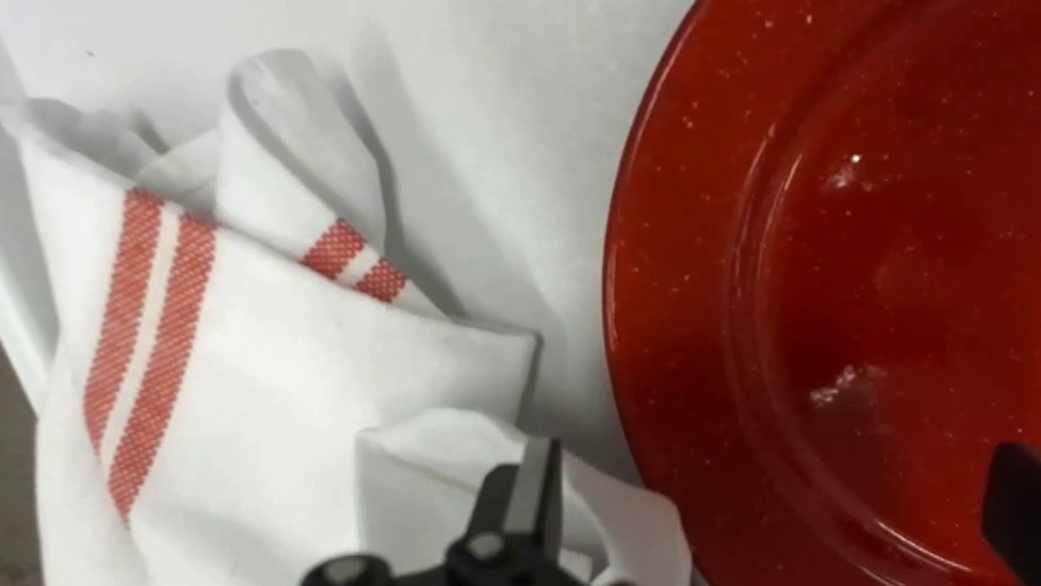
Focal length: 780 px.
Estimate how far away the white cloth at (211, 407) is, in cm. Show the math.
Physical size ≈ 14.8 cm
Endpoints: (39, 422), (524, 381)
Size in pixels = sqrt((524 - 39)^2 + (422 - 381)^2) = 487 px
Depth = focal length * physical size / size in pixels = 780 * 14.8 / 487 = 23.7 cm
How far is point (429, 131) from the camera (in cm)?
23.8
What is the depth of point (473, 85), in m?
0.233
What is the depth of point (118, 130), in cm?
23.3
